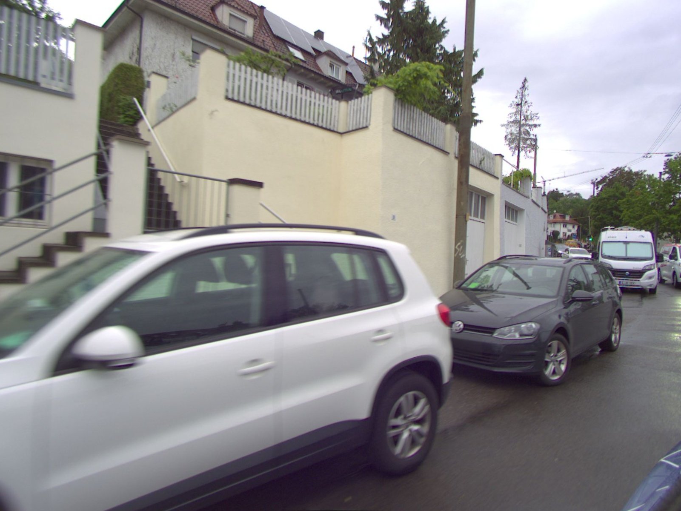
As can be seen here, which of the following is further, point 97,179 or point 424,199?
point 424,199

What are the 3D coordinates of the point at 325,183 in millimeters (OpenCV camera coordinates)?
(-333, -1546, 9430)

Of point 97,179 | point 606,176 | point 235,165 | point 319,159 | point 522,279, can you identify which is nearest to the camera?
point 97,179

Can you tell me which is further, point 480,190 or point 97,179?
point 480,190

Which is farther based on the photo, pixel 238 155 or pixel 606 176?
pixel 606 176

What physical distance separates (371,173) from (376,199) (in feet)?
1.88

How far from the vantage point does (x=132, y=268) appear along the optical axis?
1.87 metres

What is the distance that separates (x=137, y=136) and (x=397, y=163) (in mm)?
5463

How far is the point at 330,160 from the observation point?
9520 mm

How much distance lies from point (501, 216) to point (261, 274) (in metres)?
13.0

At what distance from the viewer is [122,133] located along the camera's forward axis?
5.21 meters

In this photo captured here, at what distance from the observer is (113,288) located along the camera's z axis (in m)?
1.86

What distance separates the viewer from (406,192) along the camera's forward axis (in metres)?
9.47

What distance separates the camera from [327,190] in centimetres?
948

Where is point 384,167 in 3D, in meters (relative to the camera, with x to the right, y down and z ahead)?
(0.93, -1.76, 8.84)

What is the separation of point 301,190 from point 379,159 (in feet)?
5.82

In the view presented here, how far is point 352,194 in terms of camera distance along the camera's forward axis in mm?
9466

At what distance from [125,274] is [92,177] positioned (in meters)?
5.20

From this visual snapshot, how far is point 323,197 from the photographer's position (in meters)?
9.38

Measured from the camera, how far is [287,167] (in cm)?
873

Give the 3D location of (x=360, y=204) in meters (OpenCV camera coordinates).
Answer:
(0.44, -1.08, 9.26)

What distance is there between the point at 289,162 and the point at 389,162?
2099mm

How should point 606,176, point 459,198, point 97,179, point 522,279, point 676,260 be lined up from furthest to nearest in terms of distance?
point 606,176 > point 676,260 > point 459,198 > point 522,279 > point 97,179
